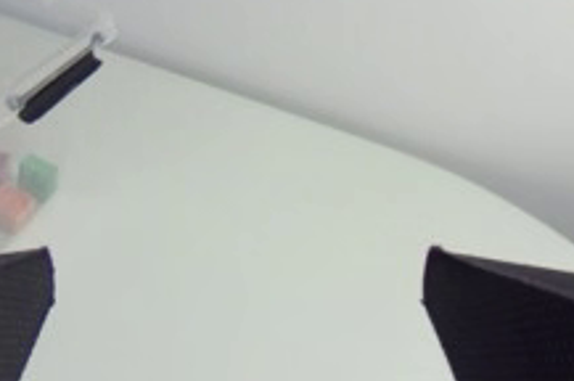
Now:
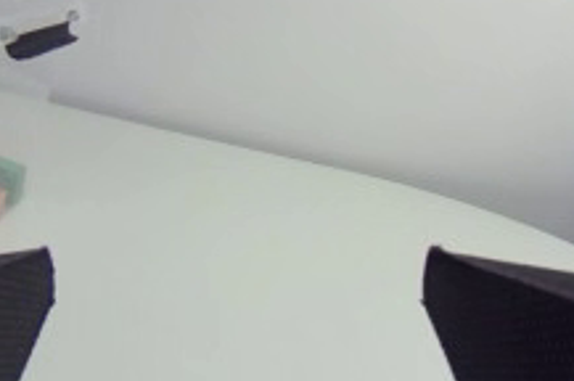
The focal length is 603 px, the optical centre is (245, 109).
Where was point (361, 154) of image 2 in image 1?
[411, 133]
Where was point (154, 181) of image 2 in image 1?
[190, 166]
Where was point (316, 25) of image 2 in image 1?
[379, 1]
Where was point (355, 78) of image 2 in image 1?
[415, 59]
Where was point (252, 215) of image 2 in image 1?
[280, 215]
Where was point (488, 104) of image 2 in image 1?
[549, 104]
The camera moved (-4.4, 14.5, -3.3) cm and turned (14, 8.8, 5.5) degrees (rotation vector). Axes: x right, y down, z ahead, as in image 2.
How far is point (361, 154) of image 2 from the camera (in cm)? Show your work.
Same point in image 1: (411, 133)
Lens distortion: small
Without the rotation = (411, 133) rotated by (-14, -8.8, -5.5) degrees = (327, 270)
Parallax in y = 270 - 154 = 116 px
Pixels from centre = 270 - 109 = 161 px
Depth = (focal length × move down - pixels from centre × move ahead) / parallax = (603 × 14.5 - 161 × (-3.3)) / 116 = (8743.5 - (-531.3)) / 116 = 9274.8 / 116 = 80.0 cm
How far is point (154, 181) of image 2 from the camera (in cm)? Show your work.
Same point in image 1: (190, 166)
Lens distortion: small
Without the rotation = (190, 166) rotated by (-14, -8.8, -5.5) degrees = (102, 335)
Parallax in y = 335 - 181 = 154 px
Pixels from centre = 335 - 109 = 226 px
Depth = (focal length × move down - pixels from centre × move ahead) / parallax = (603 × 14.5 - 226 × (-3.3)) / 154 = (8743.5 - (-745.8)) / 154 = 9489.3 / 154 = 61.6 cm
